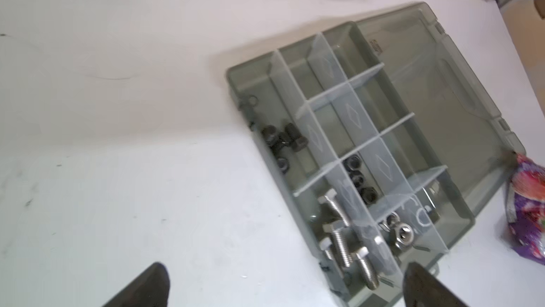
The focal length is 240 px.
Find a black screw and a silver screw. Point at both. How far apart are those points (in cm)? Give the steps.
Black screw: at (298, 141), depth ≈ 29.4 cm
Silver screw: at (359, 254), depth ≈ 27.3 cm
Gap in the image plane ≈ 14.0 cm
Depth gap = 29.4 - 27.3 = 2.1 cm
Distance = √(gap in the image plane² + depth gap²) = √(14.0² + 2.1²) = 14.2 cm
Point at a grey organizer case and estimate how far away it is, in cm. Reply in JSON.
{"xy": [378, 90], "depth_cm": 34.2}
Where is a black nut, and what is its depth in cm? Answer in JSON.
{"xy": [369, 194], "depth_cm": 32.0}
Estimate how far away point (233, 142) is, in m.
0.299
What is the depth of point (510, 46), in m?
0.481
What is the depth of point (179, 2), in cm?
33.3
